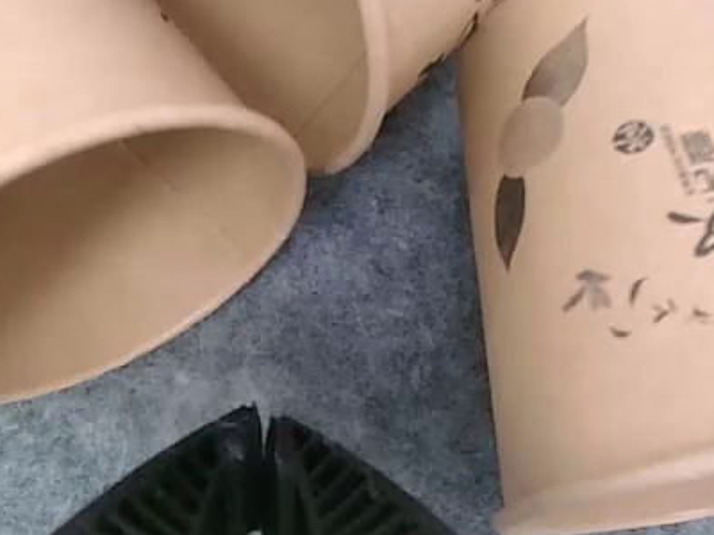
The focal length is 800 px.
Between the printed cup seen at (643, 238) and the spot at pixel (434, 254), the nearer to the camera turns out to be the printed cup seen at (643, 238).
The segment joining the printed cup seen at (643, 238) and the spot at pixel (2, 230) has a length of 0.12 metres.
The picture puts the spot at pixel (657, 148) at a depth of 0.12 metres.
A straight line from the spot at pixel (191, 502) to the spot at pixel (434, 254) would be 0.08 metres long.
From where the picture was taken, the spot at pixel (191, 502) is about 0.11 metres away.
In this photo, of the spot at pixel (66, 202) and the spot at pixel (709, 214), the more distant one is the spot at pixel (66, 202).
